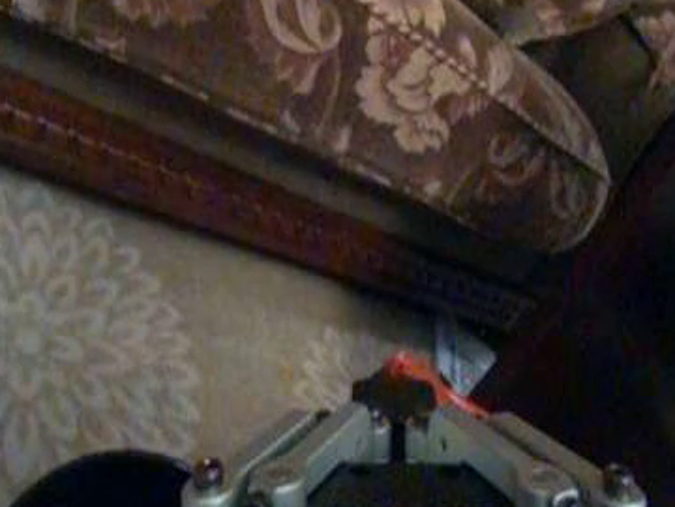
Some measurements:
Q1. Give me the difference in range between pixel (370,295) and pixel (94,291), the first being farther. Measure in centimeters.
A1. Around 42.7 cm, I think.

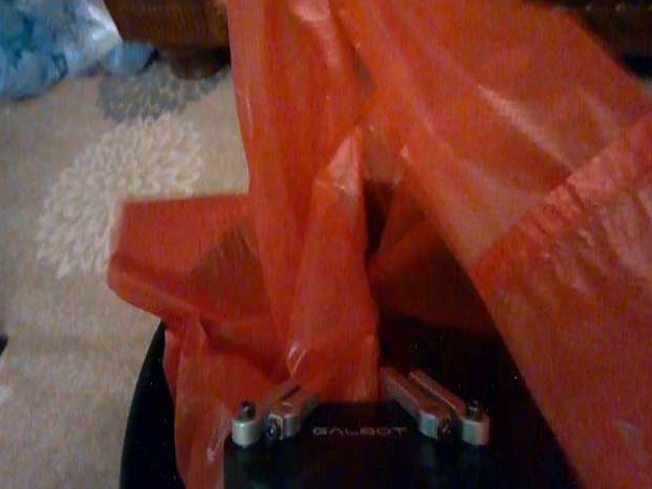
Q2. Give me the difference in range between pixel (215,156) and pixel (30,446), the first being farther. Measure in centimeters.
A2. Around 23.5 cm, I think.

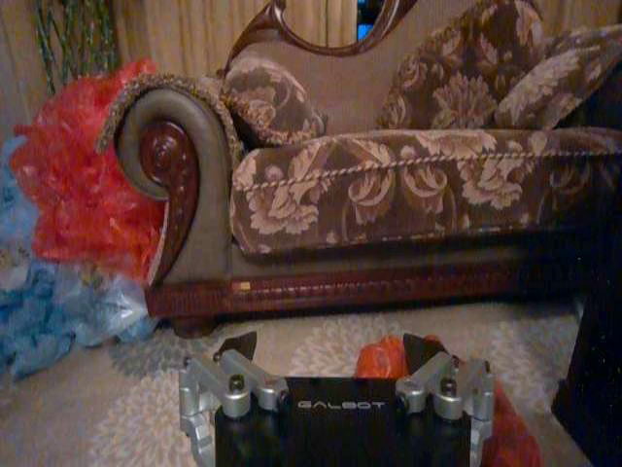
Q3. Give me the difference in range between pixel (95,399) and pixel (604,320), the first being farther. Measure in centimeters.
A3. Around 18.3 cm, I think.

